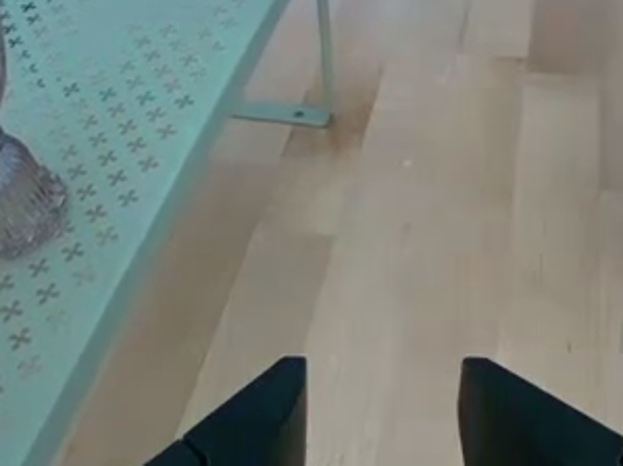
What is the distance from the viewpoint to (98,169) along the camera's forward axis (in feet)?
0.775

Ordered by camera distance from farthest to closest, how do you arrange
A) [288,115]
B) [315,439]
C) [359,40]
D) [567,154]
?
1. [359,40]
2. [288,115]
3. [567,154]
4. [315,439]

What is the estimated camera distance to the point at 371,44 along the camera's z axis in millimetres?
489

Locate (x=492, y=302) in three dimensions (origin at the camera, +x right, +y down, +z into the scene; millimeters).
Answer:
(93, 36, 345)

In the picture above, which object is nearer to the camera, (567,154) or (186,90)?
(186,90)

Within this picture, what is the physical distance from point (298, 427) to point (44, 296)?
0.142 metres

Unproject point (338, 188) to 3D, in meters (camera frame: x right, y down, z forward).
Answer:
(0.016, -0.026, 0.405)

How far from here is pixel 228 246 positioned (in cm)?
38.5

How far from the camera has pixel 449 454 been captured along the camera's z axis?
0.978ft

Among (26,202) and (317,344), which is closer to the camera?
(26,202)

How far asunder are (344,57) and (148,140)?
0.269 metres

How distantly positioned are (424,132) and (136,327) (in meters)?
0.212

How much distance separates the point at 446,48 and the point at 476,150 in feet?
0.337

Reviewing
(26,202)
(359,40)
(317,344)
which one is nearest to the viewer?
(26,202)

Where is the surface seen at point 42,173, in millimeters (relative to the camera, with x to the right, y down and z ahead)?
(-87, -19, 220)

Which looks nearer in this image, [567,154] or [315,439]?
[315,439]

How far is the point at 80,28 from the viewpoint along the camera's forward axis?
0.956ft

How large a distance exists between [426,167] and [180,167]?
0.692 ft

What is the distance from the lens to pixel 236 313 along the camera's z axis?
0.356m

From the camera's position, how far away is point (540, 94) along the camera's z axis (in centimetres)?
44.1

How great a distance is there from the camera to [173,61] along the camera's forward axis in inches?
10.61

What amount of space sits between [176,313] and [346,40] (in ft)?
0.811

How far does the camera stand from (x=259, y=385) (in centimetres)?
9.1
